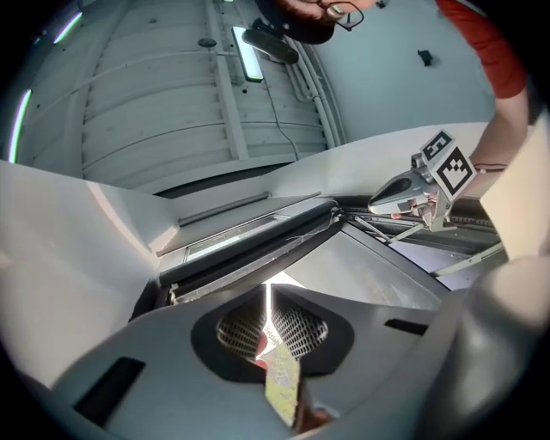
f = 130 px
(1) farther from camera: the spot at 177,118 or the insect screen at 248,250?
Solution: the spot at 177,118
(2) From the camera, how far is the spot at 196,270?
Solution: 290 mm
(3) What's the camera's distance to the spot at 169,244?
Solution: 435 mm
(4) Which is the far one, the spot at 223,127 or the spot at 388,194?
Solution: the spot at 223,127
